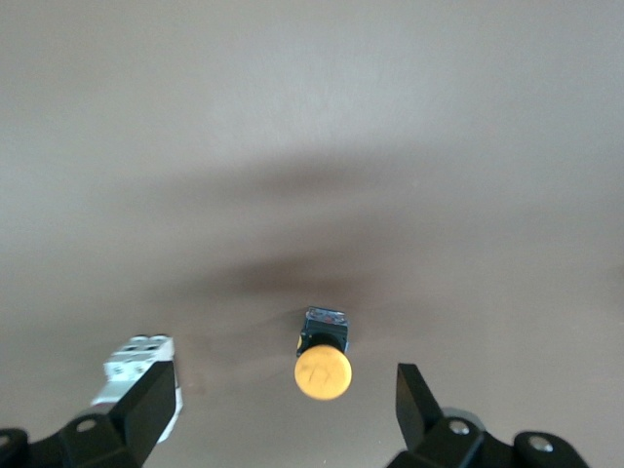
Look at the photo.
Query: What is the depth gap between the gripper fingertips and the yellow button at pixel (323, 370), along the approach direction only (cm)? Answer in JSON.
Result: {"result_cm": 8.2}
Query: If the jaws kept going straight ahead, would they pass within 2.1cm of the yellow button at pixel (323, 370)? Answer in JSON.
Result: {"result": false}
